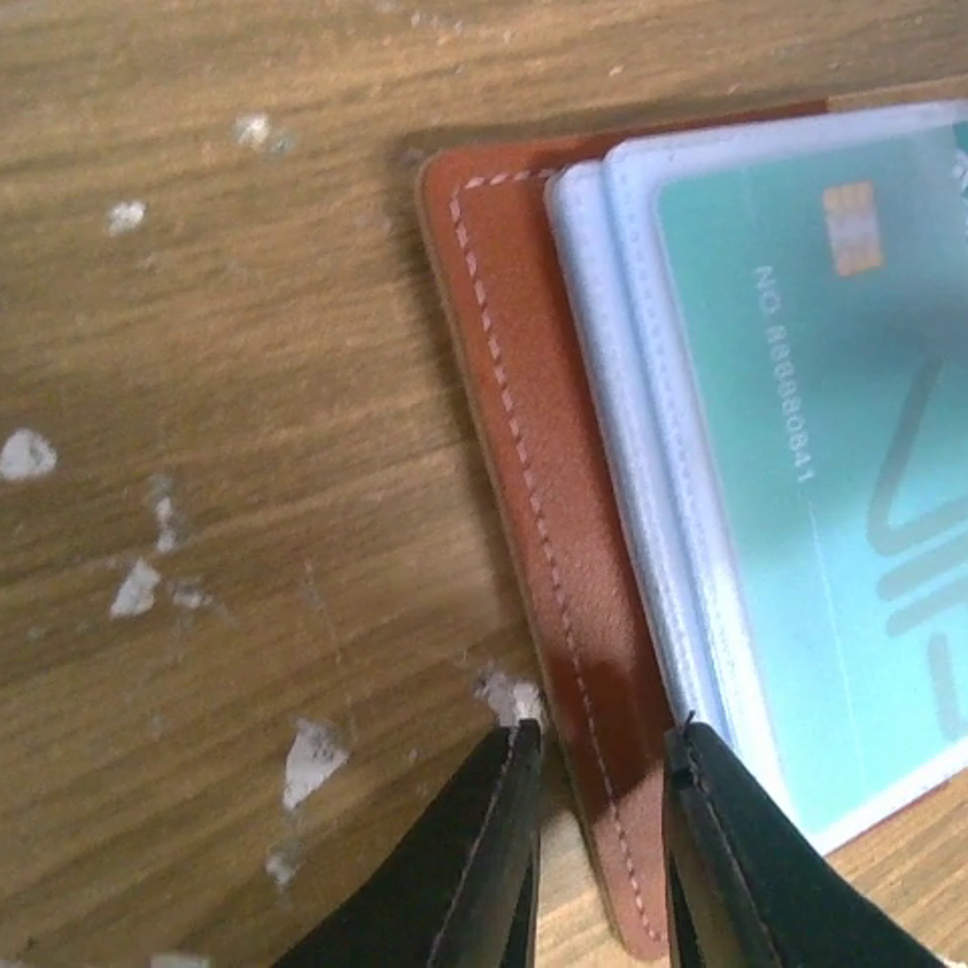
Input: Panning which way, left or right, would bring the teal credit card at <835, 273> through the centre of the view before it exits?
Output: Right
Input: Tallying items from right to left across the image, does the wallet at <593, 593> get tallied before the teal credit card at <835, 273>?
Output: No
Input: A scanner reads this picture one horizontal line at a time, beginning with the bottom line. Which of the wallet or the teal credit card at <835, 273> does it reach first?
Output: The wallet
